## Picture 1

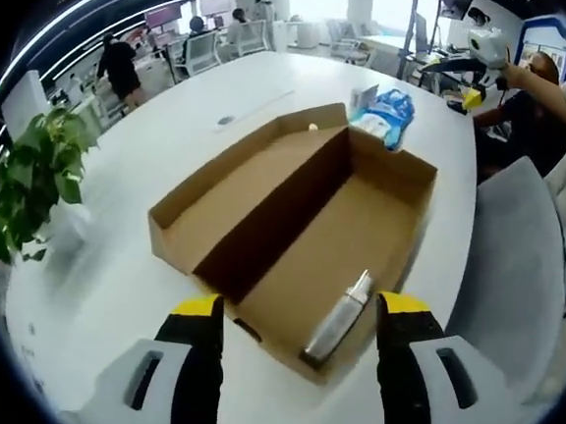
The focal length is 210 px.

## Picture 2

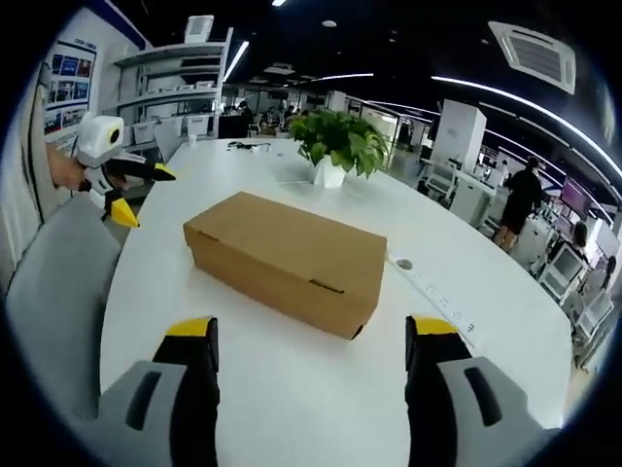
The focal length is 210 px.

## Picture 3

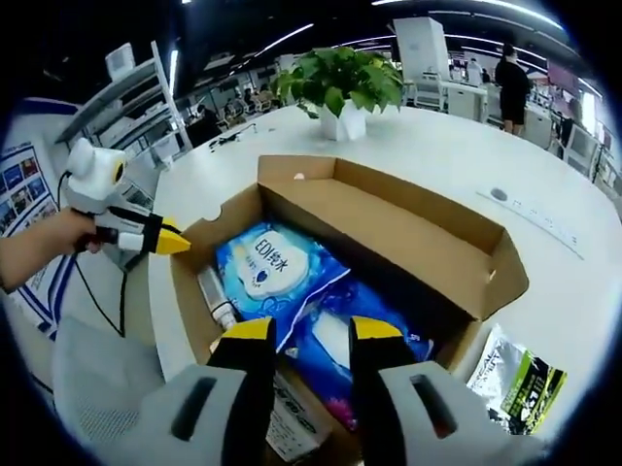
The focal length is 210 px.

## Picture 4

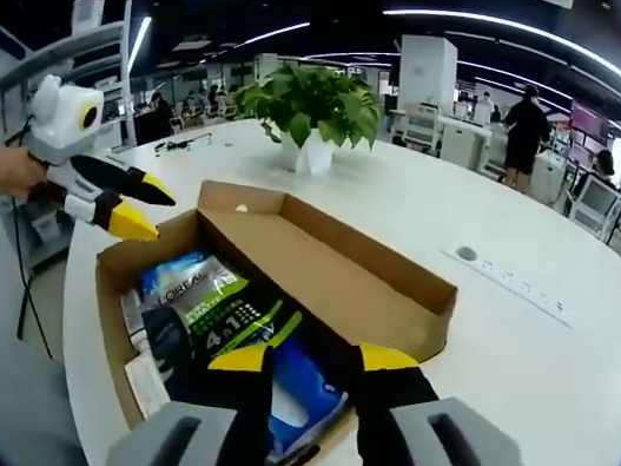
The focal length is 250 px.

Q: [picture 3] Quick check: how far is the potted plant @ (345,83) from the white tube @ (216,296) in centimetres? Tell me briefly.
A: approx 53.1 centimetres
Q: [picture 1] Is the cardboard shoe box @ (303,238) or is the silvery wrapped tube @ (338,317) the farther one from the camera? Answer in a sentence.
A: That would be the cardboard shoe box.
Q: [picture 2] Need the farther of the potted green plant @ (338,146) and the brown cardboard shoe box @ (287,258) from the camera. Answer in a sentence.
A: I think the potted green plant.
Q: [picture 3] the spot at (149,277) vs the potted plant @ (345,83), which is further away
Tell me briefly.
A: The potted plant @ (345,83), by depth.
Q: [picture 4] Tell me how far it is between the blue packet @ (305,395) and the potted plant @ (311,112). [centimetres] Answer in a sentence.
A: It's about 54.0 centimetres.
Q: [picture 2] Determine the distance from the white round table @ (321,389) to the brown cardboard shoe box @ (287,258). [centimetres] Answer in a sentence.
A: My estimate is 17.1 centimetres.
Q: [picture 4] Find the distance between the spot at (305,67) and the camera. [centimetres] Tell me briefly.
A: 45.5 centimetres.
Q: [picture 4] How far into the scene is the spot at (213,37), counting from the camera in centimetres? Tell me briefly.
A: About 431.5 centimetres.
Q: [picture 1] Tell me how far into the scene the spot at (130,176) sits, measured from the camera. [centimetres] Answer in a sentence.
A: I'd estimate 40.3 centimetres.
